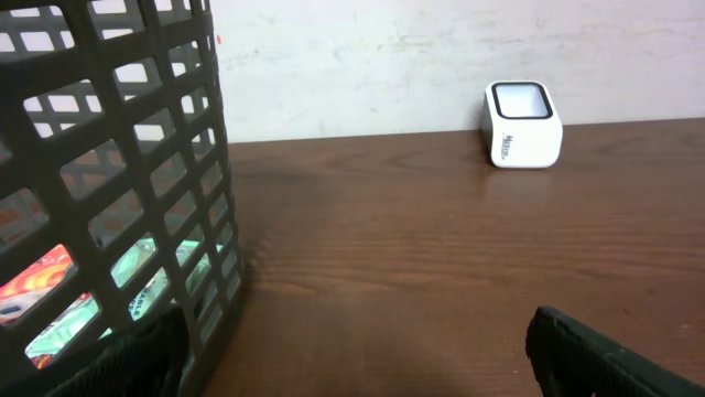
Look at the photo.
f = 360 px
Does point (576,213) appear deeper in the image than point (216,33)?
[1] No
[2] Yes
Answer: [1]
Which one is closer up, point (633,77) or point (549,215)?
[1] point (549,215)
[2] point (633,77)
Answer: [1]
how far apart point (633,77) and point (576,213)
[1] 158 mm
[2] 330 mm
[3] 1440 mm
[4] 689 mm
Answer: [2]
Point (382,234) vs point (369,296), which is nearer the lens?
[1] point (369,296)
[2] point (382,234)
Answer: [1]
